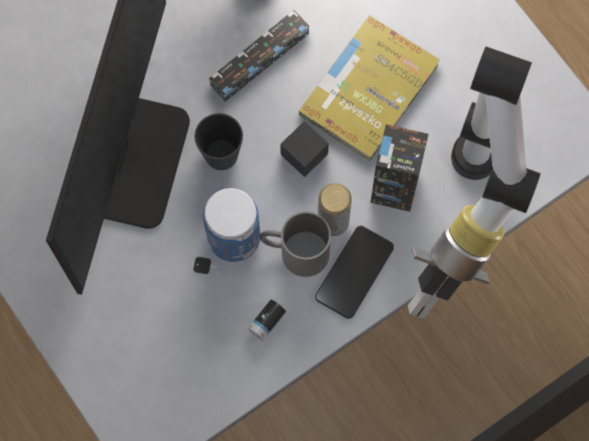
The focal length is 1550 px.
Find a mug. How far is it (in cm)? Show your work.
Position in the image: (303, 243)
Edge pixels: (285, 222), (325, 265)
Apparent span = √((325 - 285)² + (265 - 222)²) = 59 px
Real span ≈ 9.8 cm
Distance = focal length × real span / apparent span = 1550 × 9.8 / 59 = 257.5 cm
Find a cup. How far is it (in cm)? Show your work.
Position in the image: (219, 140)
Edge pixels: (205, 117), (235, 162)
Apparent span = √((235 - 205)² + (162 - 117)²) = 54 px
Real span ≈ 9.0 cm
Distance = focal length × real span / apparent span = 1550 × 9.0 / 54 = 258.3 cm
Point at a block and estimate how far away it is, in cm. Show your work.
Position in the image: (304, 149)
Edge pixels: (289, 163), (319, 134)
Apparent span = √((319 - 289)² + (163 - 134)²) = 42 px
Real span ≈ 7.2 cm
Distance = focal length × real span / apparent span = 1550 × 7.2 / 42 = 265.7 cm
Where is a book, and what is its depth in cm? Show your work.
Position in the image: (369, 87)
Edge pixels: (333, 137), (404, 38)
Apparent span = √((404 - 333)² + (137 - 38)²) = 122 px
Real span ≈ 21.7 cm
Distance = focal length × real span / apparent span = 1550 × 21.7 / 122 = 275.7 cm
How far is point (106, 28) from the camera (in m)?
2.69
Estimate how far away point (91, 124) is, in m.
2.25
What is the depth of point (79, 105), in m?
2.65
